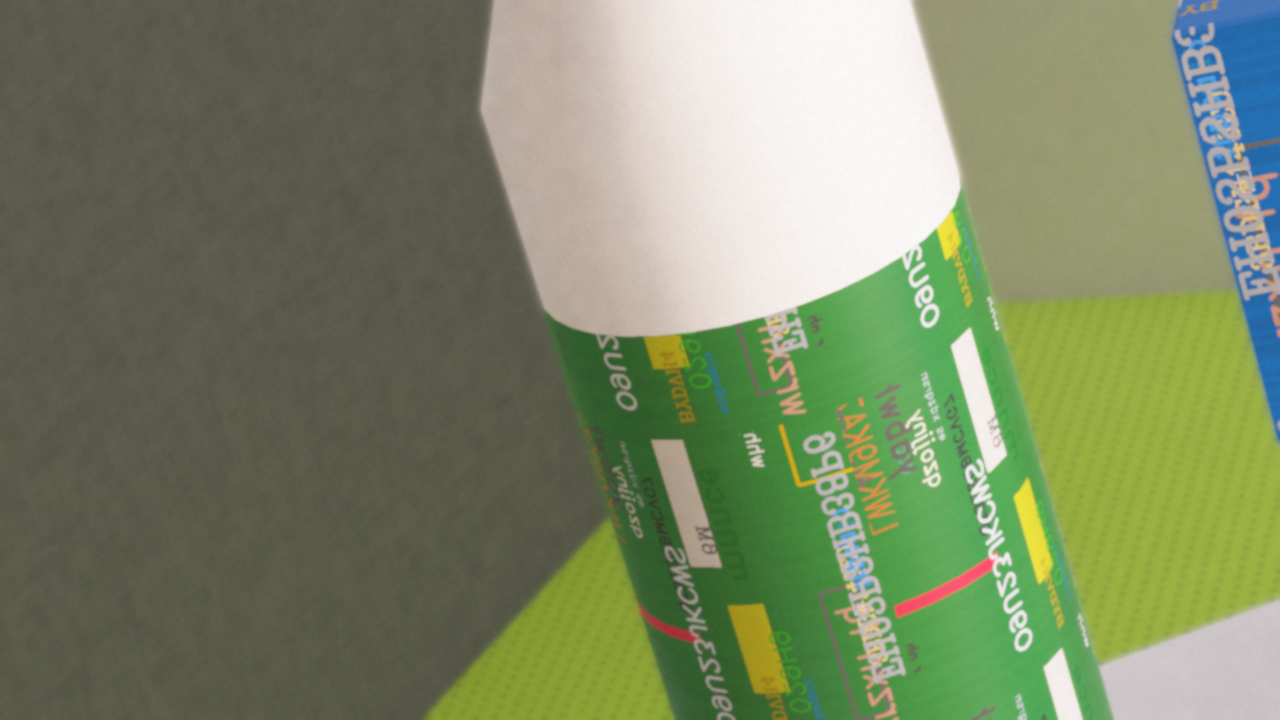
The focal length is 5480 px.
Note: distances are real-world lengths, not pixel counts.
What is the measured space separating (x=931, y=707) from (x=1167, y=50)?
3.82 meters

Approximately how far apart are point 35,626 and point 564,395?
2.507 feet

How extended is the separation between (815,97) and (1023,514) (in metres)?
0.09

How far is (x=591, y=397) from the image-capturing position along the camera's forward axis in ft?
3.10

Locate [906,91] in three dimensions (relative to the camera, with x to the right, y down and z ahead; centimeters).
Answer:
(4.5, -4.5, 92.5)

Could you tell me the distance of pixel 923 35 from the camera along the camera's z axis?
190.73 inches

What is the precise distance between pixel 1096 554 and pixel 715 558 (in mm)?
3503

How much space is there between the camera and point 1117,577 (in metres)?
4.38

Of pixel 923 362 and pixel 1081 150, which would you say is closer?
pixel 923 362

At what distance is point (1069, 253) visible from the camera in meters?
4.88

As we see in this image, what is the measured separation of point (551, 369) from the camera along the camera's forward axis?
15.391 feet

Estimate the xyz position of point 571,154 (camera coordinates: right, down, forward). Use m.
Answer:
(-0.011, -0.034, 0.914)

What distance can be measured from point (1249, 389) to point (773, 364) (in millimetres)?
3738

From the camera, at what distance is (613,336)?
3.048 ft

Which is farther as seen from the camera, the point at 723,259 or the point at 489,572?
the point at 489,572

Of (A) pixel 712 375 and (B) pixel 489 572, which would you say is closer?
(A) pixel 712 375

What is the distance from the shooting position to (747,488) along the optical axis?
0.93 meters

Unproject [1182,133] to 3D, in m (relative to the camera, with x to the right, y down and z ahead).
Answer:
(0.472, -0.197, 4.770)

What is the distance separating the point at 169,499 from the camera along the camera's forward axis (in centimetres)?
421.7

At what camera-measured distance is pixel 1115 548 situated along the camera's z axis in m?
4.42

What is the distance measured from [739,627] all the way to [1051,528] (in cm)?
6.1
